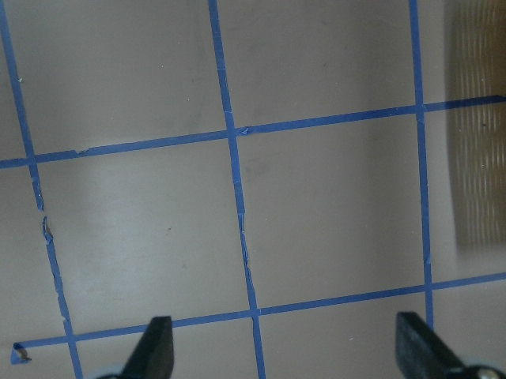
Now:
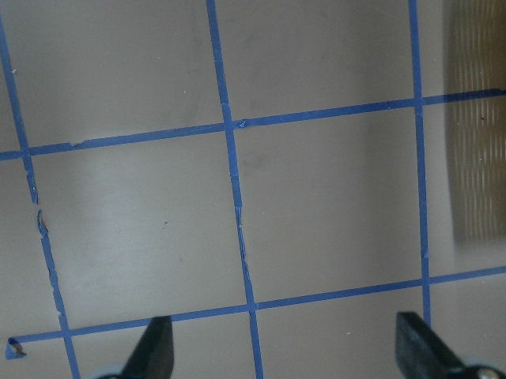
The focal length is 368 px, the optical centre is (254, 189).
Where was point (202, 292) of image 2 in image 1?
[205, 298]
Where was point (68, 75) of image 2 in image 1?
[73, 83]
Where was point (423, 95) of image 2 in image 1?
[424, 102]
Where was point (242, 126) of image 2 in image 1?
[245, 133]
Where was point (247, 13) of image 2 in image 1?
[250, 22]
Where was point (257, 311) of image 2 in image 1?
[260, 317]
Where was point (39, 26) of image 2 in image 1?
[45, 36]
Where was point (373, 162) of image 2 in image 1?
[375, 168]
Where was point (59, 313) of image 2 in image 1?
[64, 319]
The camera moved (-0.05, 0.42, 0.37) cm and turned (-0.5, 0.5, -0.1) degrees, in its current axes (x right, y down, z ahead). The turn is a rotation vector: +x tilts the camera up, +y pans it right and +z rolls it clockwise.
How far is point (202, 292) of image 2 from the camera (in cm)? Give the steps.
Match in image 1: (205, 298)
Lens distortion: small
Corrected for the turn = (205, 298) rotated by (0.5, -0.5, 0.1) degrees = (202, 295)
Parallax in y = 295 - 292 = 3 px, too small to triangulate
Depth by eye ~ 48.4 cm
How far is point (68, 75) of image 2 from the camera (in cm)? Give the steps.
Match in image 1: (73, 83)
Lens distortion: small
Corrected for the turn = (73, 83) rotated by (0.5, -0.5, 0.1) degrees = (69, 79)
Parallax in y = 79 - 75 = 4 px, too small to triangulate
Depth by eye ~ 42.8 cm
